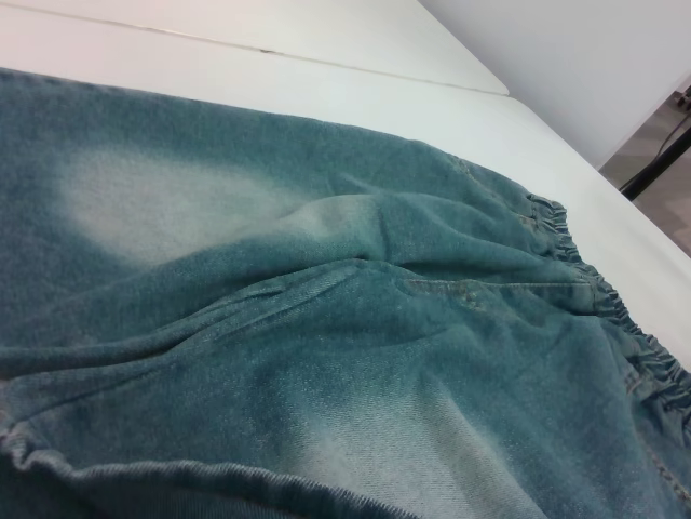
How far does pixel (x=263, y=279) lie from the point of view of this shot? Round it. 30 cm
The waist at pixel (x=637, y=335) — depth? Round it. 45 cm
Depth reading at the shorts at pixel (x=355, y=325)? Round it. 31 cm
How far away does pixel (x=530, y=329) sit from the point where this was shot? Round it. 39 cm
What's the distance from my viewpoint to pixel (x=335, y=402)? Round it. 27 cm
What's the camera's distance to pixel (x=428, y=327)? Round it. 34 cm
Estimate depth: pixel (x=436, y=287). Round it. 37 cm
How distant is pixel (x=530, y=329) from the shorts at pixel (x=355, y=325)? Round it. 13 cm
